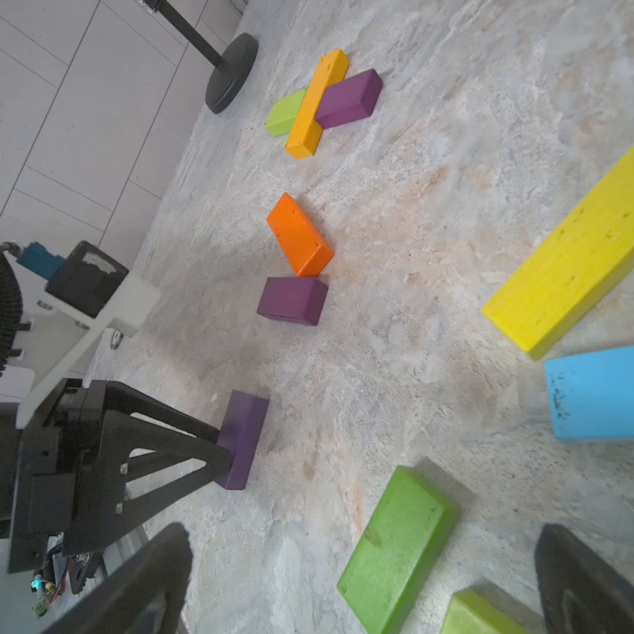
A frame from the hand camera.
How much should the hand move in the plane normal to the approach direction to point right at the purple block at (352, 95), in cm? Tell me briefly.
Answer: Move 1.1 cm left and 12.1 cm up.
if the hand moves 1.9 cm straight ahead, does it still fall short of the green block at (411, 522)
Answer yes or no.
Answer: Yes
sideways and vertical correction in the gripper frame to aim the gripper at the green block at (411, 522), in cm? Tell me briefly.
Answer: Shift 2.0 cm right and 4.8 cm down.
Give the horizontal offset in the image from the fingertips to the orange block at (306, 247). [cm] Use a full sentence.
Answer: To be in line with the orange block at (306, 247), the fingertips should slide 4.5 cm left.
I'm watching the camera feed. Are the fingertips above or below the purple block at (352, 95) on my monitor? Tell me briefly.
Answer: The fingertips appear below the purple block at (352, 95) in the photo.
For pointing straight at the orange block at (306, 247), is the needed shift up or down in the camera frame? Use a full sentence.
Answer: To line up on the orange block at (306, 247), the camera view shows the gripper should go up.
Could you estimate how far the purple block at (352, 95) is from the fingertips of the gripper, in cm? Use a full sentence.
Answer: The purple block at (352, 95) lies roughly 29.9 cm from the fingertips.
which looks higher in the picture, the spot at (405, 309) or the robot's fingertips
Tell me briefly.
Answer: In the picture, the spot at (405, 309) appears higher than the robot's fingertips.
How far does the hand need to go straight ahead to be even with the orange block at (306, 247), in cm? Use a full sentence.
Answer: Looking down the gripper's axis, the fingertips are behind the orange block at (306, 247) by 20.2 cm.
